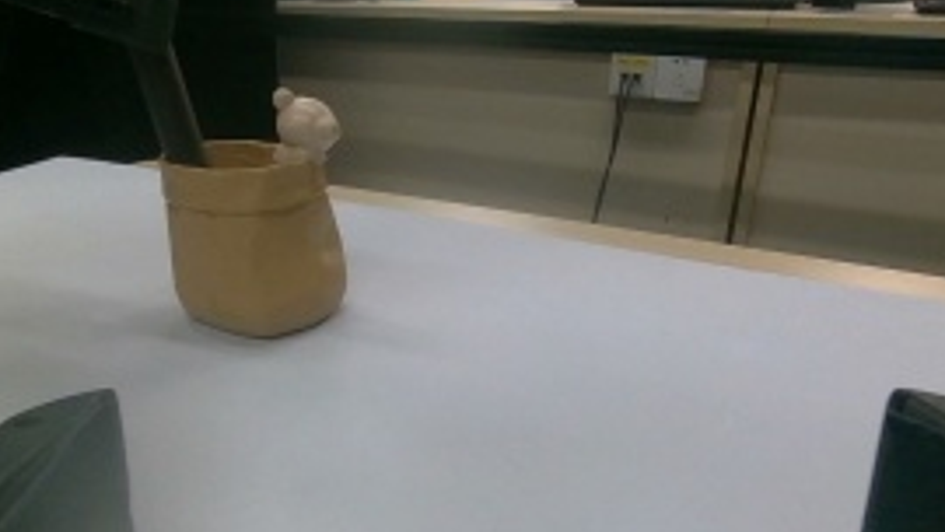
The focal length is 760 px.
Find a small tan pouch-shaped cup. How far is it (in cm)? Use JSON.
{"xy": [253, 232], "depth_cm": 33.2}
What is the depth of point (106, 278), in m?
0.424
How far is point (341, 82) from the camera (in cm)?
172.1
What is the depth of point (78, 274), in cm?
43.2
